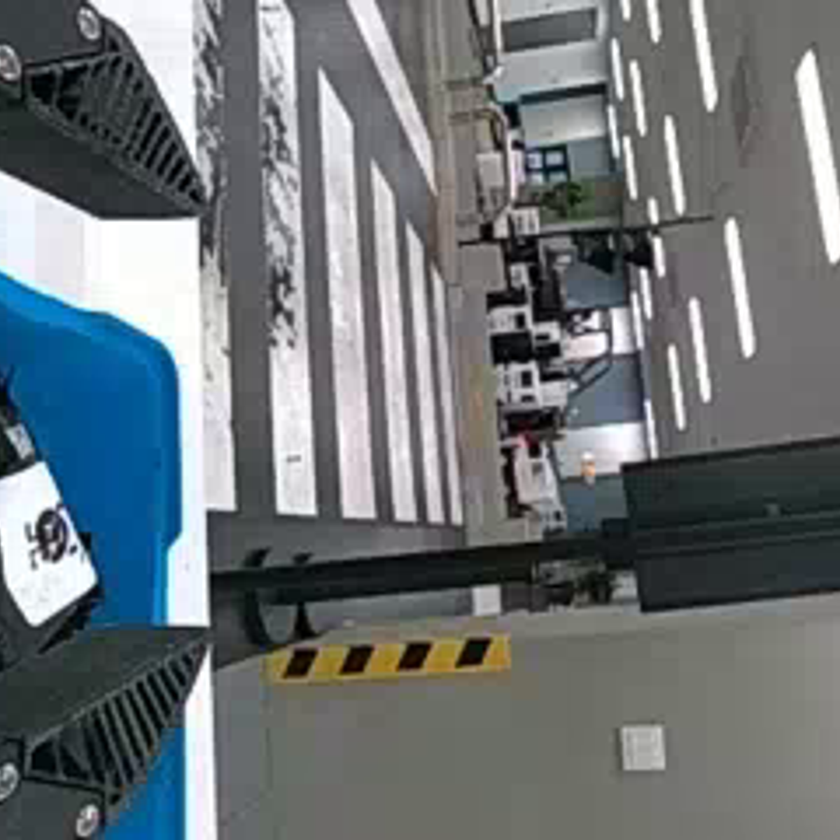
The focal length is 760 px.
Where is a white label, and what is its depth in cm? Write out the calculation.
Position in the image: (43, 554)
Endpoints: (6, 477), (64, 608)
Size in the image = √((64 − 6)² + (608 − 477)²) = 143 px
Actual size ≈ 6.7 cm
Distance from the camera = focal length × actual size / size in the image = 760 × 6.7 / 143 = 35.6 cm
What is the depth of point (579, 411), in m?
7.702
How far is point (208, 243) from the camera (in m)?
2.371
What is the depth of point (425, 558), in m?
1.685
